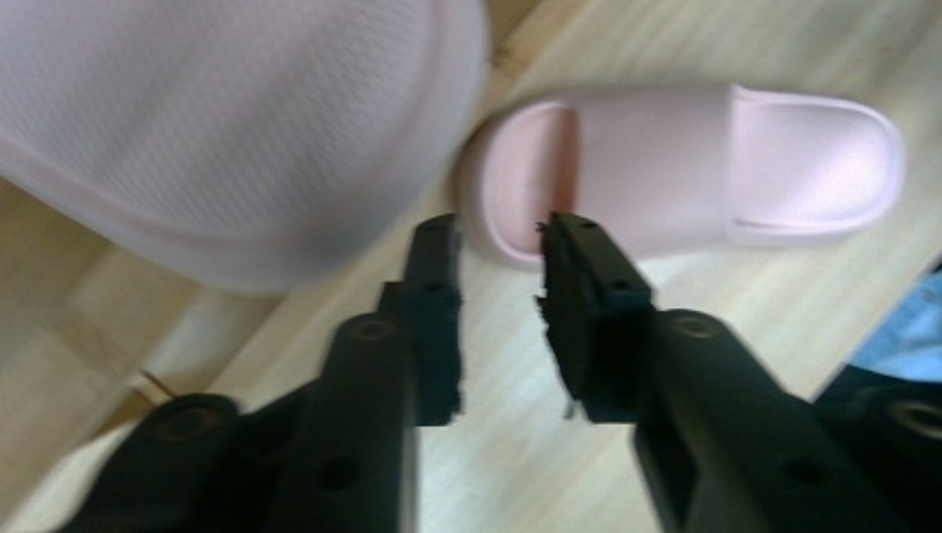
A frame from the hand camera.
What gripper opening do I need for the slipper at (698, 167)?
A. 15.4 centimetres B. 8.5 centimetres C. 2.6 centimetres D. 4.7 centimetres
B
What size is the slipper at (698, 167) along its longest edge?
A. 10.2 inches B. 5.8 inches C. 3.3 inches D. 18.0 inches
A
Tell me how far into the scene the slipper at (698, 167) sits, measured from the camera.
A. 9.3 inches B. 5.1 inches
A
